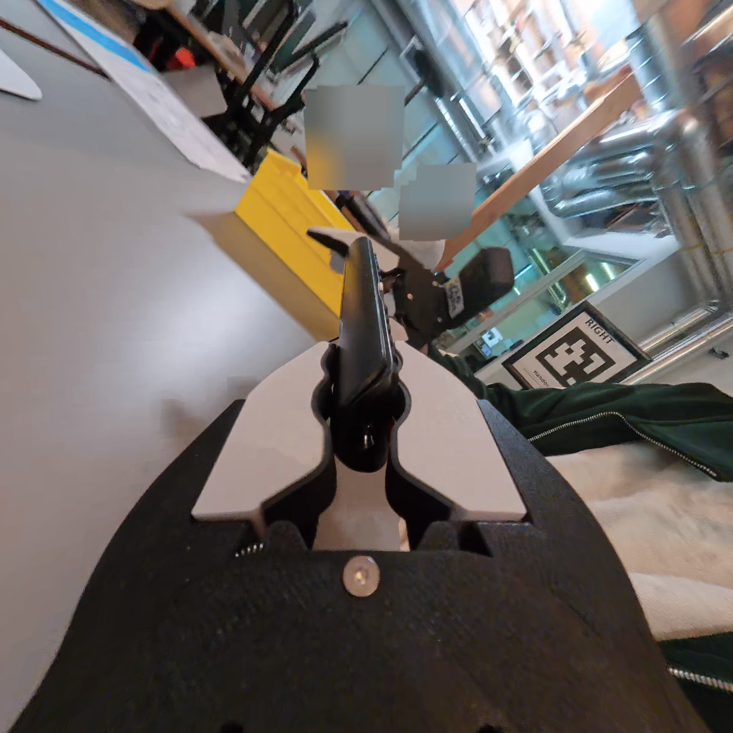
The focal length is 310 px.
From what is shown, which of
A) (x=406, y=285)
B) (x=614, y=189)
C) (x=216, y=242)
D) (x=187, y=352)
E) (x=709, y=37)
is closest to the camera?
(x=187, y=352)

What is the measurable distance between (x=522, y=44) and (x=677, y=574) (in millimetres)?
5011

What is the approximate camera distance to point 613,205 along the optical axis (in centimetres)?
302.7

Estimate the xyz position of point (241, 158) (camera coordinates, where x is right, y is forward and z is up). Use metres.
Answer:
(-1.500, 3.678, 2.486)

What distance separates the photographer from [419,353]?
0.379ft

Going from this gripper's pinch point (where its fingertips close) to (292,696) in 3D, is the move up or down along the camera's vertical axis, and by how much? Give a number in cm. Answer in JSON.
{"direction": "down", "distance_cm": 5.1}

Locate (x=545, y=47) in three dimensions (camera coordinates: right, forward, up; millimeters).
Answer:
(1956, 3355, 3484)

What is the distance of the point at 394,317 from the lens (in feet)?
1.05

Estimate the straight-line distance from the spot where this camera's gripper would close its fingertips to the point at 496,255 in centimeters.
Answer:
17.4

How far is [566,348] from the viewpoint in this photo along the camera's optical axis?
967mm

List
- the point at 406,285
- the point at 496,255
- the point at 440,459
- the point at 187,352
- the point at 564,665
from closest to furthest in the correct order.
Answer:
the point at 564,665 → the point at 440,459 → the point at 187,352 → the point at 496,255 → the point at 406,285

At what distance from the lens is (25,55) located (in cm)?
29.9

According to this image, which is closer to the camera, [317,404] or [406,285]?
[317,404]

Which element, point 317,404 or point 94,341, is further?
point 94,341

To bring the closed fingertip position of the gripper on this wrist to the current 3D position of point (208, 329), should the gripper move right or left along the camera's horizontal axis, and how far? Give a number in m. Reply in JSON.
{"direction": "left", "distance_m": 0.132}

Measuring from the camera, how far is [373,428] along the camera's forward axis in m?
0.10

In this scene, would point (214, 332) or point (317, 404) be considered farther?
point (214, 332)

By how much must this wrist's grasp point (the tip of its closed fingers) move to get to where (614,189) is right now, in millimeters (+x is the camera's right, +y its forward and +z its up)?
(2397, 2826, 1700)

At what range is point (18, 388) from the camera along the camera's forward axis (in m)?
0.14

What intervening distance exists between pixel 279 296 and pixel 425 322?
209 mm

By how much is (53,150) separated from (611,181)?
3.83 m

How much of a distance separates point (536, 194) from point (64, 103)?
15.297 feet

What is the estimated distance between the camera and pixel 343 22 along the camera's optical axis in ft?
3.90

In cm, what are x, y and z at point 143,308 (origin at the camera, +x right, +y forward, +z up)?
(-15.9, 21.9, 4.1)

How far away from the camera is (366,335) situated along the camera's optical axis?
0.364 feet

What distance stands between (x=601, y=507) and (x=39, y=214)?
52.7 cm

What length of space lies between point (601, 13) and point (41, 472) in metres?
3.24
